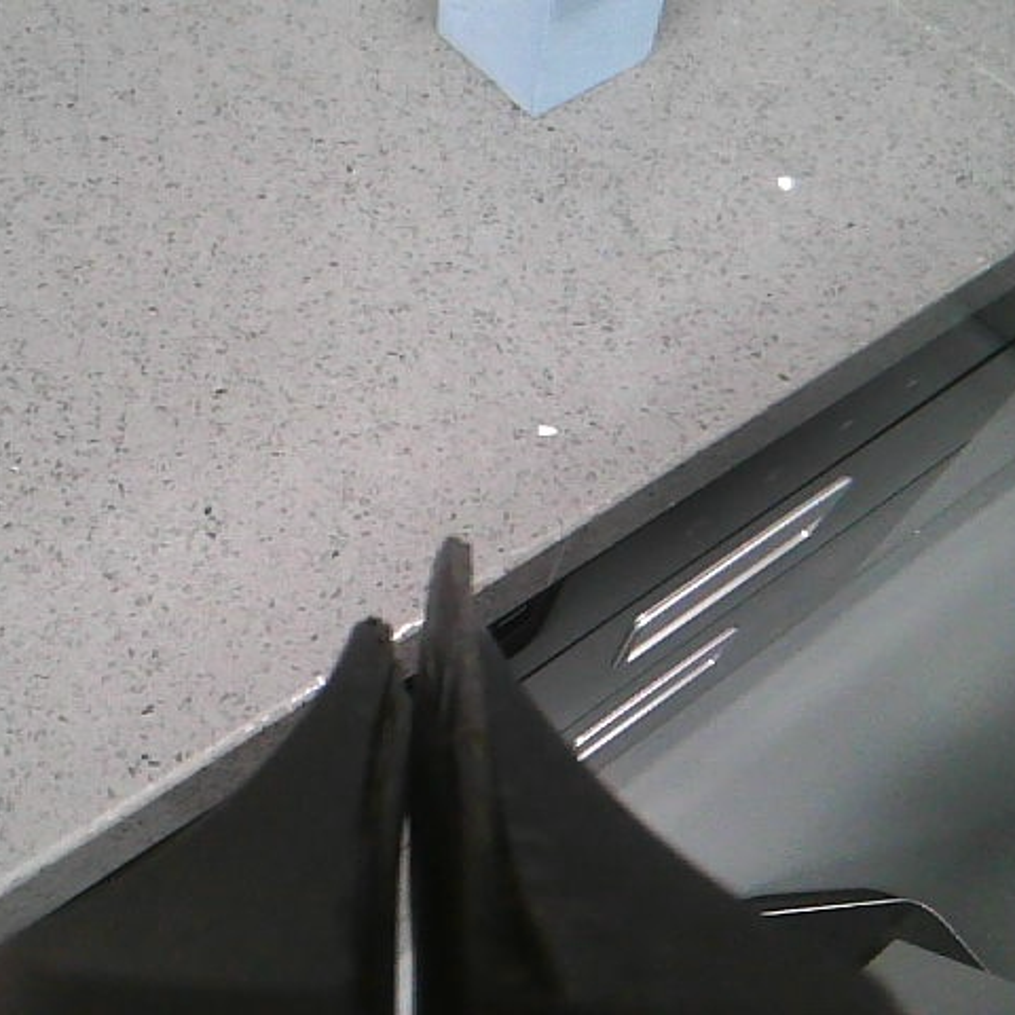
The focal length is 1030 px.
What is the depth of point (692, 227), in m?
0.361
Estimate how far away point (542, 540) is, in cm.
30.1
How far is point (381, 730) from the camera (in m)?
0.098
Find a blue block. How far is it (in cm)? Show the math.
Position in the image: (544, 51)
Endpoints: (466, 57), (646, 57)
Span in the image = 646 − 466 = 180 px
Actual span ≈ 6.9 cm
Distance = focal length × actual span ÷ span in the image = 1030 × 6.9 ÷ 180 = 39.5 cm
